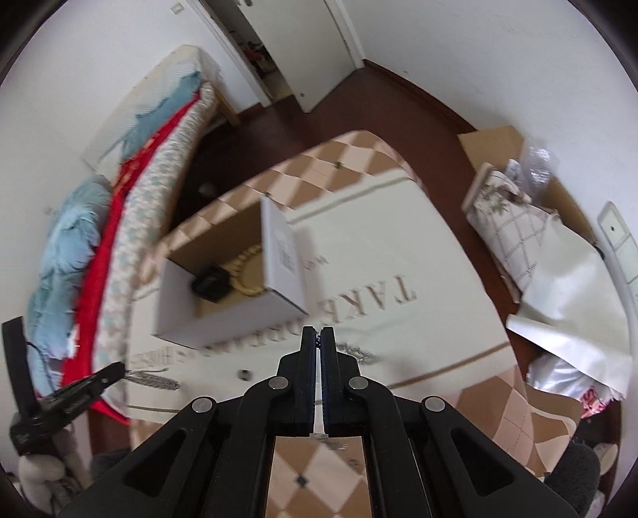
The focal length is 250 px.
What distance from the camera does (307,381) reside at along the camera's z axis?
81 mm

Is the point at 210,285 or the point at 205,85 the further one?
the point at 205,85

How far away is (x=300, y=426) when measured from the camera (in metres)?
0.064

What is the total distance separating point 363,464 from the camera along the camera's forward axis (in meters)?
0.168

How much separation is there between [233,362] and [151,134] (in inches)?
71.18

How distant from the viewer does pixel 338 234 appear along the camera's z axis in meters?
0.288

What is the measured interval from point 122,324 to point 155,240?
28.0cm

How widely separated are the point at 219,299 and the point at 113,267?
1.596ft

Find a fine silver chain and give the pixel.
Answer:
(353, 353)

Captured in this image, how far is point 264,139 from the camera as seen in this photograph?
142.2 cm

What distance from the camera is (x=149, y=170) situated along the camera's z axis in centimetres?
75.2

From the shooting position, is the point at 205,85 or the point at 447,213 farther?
the point at 205,85

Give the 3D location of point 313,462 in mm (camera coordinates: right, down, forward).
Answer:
(-3, 184, 183)

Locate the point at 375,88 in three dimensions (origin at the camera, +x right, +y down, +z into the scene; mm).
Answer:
(385, -1208, 1267)

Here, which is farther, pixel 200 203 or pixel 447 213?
pixel 200 203

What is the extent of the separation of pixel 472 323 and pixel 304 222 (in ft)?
0.761

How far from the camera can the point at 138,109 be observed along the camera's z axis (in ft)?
4.244

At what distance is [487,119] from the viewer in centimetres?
61.1
